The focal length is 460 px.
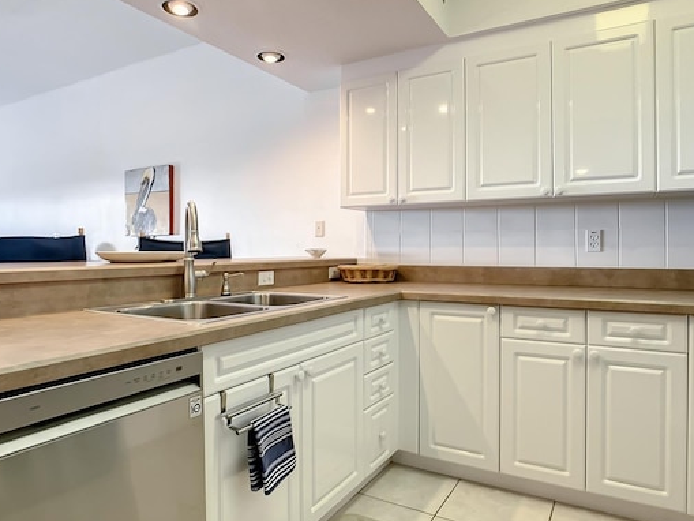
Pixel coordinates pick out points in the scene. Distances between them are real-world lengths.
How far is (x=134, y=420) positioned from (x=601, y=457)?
1.70 metres

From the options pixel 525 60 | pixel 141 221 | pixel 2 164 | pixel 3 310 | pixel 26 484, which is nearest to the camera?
pixel 26 484

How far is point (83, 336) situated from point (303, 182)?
2341 mm

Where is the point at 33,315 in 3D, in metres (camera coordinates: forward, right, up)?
(1.39, -0.94, -0.16)

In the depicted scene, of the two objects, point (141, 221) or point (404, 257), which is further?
point (141, 221)

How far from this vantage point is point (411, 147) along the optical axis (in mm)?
2473

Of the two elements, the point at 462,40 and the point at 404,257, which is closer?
the point at 462,40

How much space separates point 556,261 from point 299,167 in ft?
6.01

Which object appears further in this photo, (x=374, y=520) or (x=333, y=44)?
(x=333, y=44)

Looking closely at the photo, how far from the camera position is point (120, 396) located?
3.24 feet

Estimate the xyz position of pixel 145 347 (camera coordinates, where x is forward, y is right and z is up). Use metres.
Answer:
(1.03, -0.45, -0.19)

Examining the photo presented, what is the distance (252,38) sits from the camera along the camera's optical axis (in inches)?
89.6

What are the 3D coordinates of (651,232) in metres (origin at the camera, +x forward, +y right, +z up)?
(2.18, 1.45, 0.13)

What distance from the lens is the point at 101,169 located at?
464cm

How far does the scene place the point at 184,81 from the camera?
3.95 metres

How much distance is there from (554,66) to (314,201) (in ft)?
5.60

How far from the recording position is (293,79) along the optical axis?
2914 millimetres

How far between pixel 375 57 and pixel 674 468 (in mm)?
2323

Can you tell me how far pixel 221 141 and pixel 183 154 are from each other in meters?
0.47

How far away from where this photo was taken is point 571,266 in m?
2.34

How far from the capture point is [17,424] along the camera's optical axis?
2.69ft

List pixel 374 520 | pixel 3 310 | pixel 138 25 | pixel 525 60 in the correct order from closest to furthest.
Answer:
1. pixel 3 310
2. pixel 374 520
3. pixel 525 60
4. pixel 138 25

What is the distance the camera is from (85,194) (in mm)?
4810
